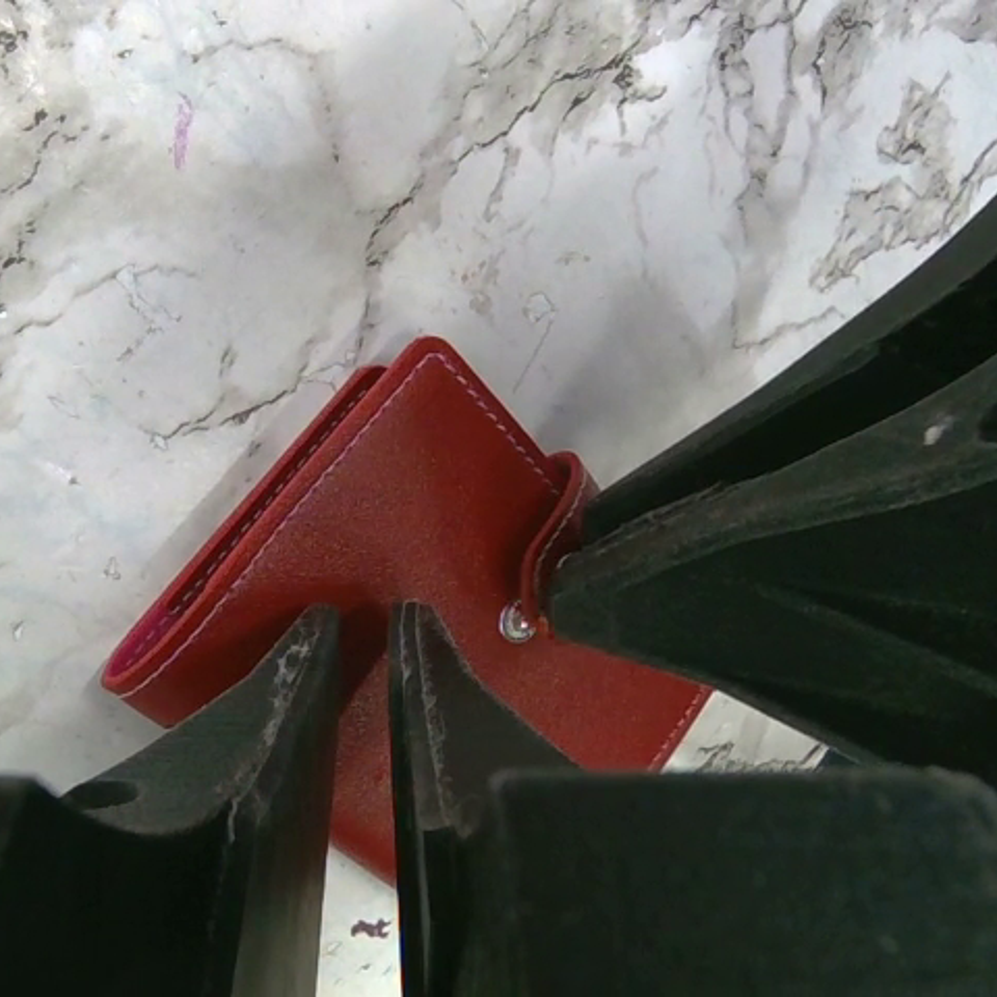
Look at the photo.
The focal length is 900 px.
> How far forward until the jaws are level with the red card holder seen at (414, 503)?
21 millimetres
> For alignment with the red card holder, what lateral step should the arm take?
right: 7 millimetres
